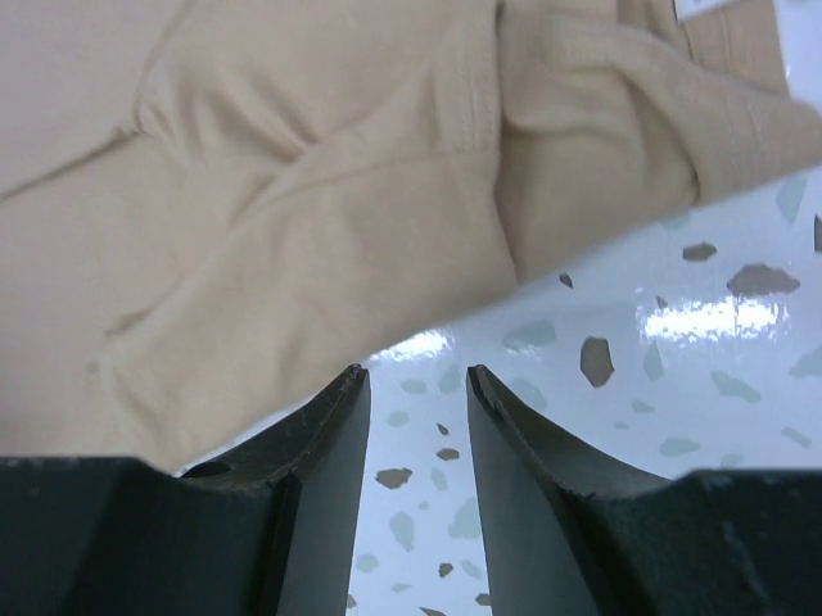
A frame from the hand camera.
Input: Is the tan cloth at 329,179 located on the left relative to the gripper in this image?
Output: Yes
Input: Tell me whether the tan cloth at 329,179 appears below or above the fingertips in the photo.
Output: Above
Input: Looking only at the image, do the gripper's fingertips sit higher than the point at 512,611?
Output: Yes
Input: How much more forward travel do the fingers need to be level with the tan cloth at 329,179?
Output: About 7.3 cm
